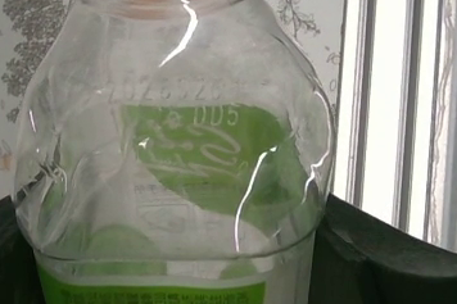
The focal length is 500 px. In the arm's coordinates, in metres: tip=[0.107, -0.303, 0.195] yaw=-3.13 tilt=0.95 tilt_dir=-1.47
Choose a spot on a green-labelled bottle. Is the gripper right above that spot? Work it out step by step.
Green-labelled bottle: pixel (168, 177)
Spot straight below the gripper: (179, 163)
Offset right in the picture ≈ 0.009 m, ignoring height (the point only appears left of the landing spot because of the viewpoint)
Offset up in the picture ≈ 0.001 m
Picture right, in the arm's axes = (cos(yaw), sin(yaw)) = (cos(-3.13), sin(-3.13)) = (-1.000, -0.012)
Picture up, in the arm's axes = (-sin(yaw), cos(yaw)) = (0.012, -1.000)
Move = offset right · picture right + offset up · picture up = 0.009 · (-1.000, -0.012) + 0.001 · (0.012, -1.000) = (-0.009, -0.001) m
Target = tip + move = (0.107, -0.303) + (-0.009, -0.001) = (0.098, -0.304) m
Distance to move = √((-0.009)² + (-0.001)²) = 0.009 m
Lined up (within 0.02 m)? 0.009 < 0.02, so yes
